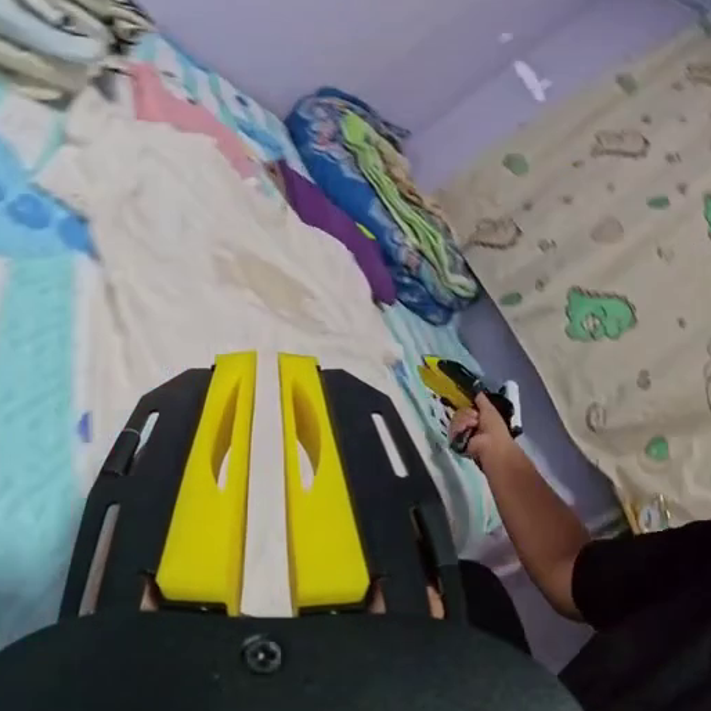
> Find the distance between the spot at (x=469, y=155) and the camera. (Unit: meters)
~2.123 m
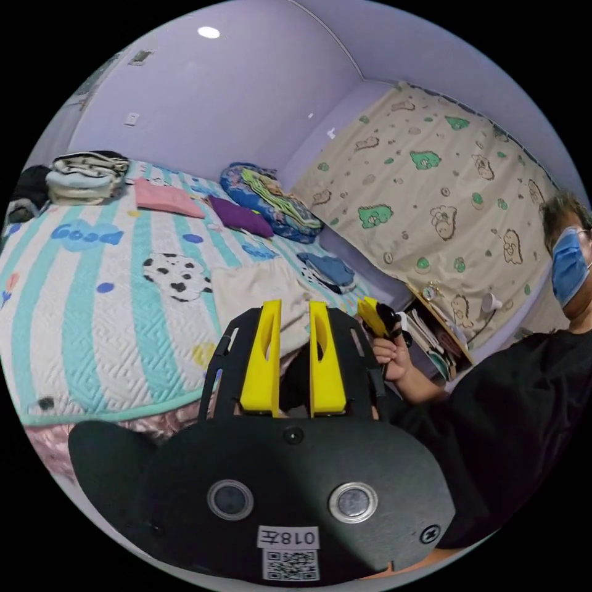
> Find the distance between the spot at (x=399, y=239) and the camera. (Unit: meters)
~1.359 m
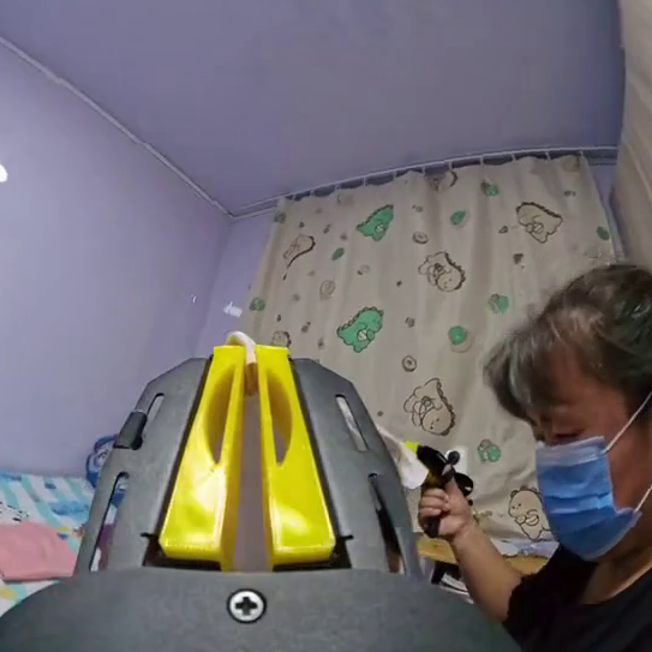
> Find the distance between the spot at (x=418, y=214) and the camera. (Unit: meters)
~2.432 m
